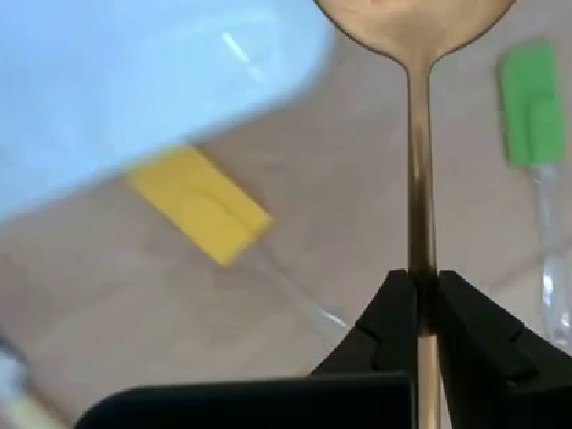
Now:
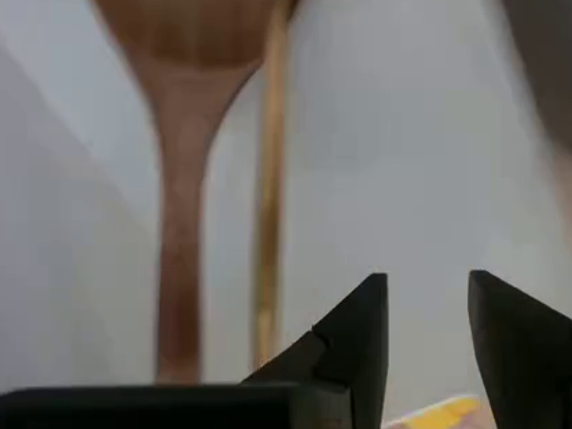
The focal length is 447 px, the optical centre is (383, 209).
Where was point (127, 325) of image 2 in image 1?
out of view
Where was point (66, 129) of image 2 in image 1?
out of view
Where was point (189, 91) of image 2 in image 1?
out of view
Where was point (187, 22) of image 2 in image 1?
out of view
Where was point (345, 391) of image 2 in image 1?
on the gripper
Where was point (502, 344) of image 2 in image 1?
on the gripper
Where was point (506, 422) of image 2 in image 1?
on the gripper
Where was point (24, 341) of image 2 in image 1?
out of view
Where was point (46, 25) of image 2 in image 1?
out of view
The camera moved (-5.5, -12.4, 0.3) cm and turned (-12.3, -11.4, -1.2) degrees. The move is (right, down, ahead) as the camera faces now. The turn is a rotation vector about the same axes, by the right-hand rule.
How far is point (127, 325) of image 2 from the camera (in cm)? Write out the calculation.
Match in image 1: out of view, so can't triangulate
Estimated depth: about 18.1 cm
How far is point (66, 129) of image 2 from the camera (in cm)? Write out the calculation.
Match in image 1: out of view, so can't triangulate
Estimated depth: about 14.8 cm
